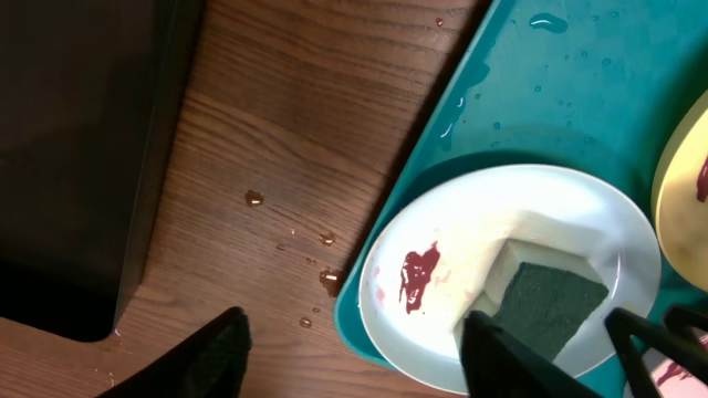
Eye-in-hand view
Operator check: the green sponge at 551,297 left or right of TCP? right
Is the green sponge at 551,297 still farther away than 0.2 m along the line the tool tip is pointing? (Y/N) N
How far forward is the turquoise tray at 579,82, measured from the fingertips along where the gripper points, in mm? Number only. 132
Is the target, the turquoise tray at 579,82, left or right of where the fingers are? right
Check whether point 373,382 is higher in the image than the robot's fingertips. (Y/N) N
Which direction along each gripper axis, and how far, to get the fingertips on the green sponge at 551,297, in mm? right by 118, down by 75, forward by 96
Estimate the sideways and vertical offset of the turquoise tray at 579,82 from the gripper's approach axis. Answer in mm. right by 122, up by 45
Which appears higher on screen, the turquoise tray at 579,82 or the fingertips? the turquoise tray at 579,82
